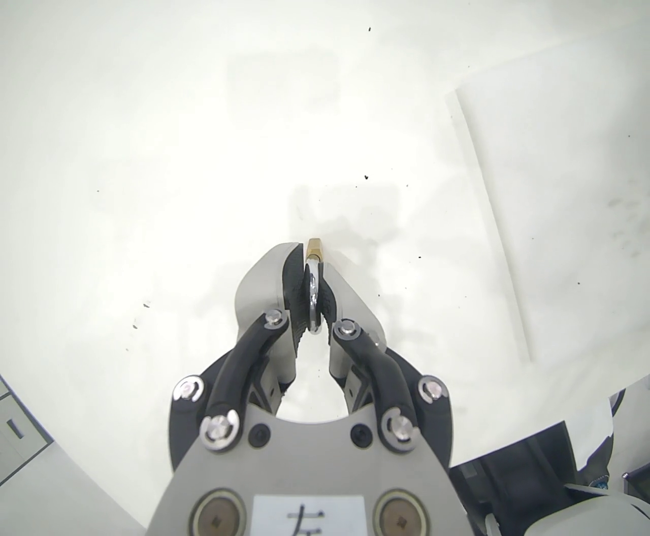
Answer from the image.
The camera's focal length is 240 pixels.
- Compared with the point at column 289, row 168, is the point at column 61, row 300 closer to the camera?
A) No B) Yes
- A
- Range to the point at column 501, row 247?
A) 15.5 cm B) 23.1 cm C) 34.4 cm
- A
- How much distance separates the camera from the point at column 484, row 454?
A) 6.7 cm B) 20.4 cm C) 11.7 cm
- B
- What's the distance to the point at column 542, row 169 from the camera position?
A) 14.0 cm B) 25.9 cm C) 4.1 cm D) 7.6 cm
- A
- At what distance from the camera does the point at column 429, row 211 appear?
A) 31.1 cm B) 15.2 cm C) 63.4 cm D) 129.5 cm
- B
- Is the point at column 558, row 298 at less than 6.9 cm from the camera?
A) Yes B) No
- B
